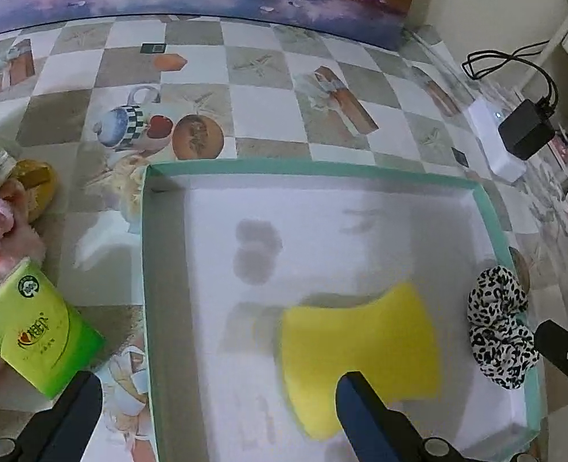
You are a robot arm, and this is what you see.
1. Check whether the distance from the camera to the yellow sponge @ [361, 347] is below 40 centimeters. True or false?
True
2. Compute the norm of the vector from the yellow sponge @ [361, 347] to the surface at [229, 204].
Around 12.6 centimeters
3. the depth at the surface at [471, 251]?
Around 29.2 centimeters
4. Quick one: depth of the surface at [90, 2]?
Around 30.5 centimeters
5. Which of these is closer to the viewer: the surface at [47, 44] or the surface at [347, 408]?
The surface at [347, 408]
6. depth check: the surface at [458, 193] vs the surface at [451, 312], which is farther
The surface at [458, 193]
7. Tell me how far into the scene the surface at [229, 204] sits, measured from the camera.
Around 23.8 centimeters
